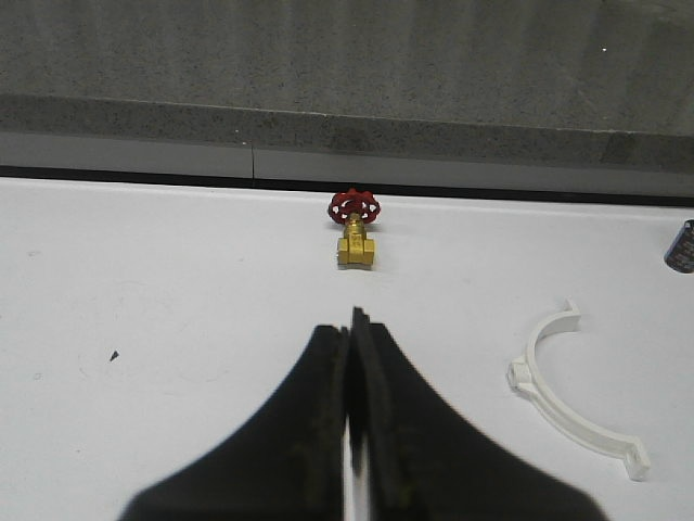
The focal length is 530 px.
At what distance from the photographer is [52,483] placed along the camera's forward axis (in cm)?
32.9

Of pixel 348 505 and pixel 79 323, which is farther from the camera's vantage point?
pixel 79 323

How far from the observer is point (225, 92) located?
1.798 ft

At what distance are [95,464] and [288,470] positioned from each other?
1.103ft

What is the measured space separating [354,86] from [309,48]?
0.119 m

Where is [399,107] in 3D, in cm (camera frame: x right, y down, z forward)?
(5.4, -13.3, 55.3)

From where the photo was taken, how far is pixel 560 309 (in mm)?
480

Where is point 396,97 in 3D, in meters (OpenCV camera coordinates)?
(0.052, -0.149, 0.571)

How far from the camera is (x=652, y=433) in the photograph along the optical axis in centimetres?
38.9

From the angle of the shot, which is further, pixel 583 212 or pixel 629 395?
pixel 583 212

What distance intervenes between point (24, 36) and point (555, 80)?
0.626 m

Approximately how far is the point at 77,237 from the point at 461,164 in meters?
0.398

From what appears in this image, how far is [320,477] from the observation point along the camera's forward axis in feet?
0.210

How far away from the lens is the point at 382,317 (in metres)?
0.459

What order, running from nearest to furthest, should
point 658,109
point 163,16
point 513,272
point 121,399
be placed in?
point 121,399
point 513,272
point 658,109
point 163,16

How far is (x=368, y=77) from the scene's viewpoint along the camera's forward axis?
607 mm

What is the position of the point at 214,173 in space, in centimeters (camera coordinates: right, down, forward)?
(-14.8, -7.0, 58.9)

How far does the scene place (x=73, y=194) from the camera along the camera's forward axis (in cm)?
55.6

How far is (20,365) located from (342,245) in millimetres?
270

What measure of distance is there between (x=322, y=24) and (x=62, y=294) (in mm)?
493

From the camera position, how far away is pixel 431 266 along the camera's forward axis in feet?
1.682

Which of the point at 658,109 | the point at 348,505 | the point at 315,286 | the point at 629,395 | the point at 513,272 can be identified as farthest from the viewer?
the point at 658,109

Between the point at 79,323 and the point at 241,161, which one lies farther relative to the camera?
the point at 241,161
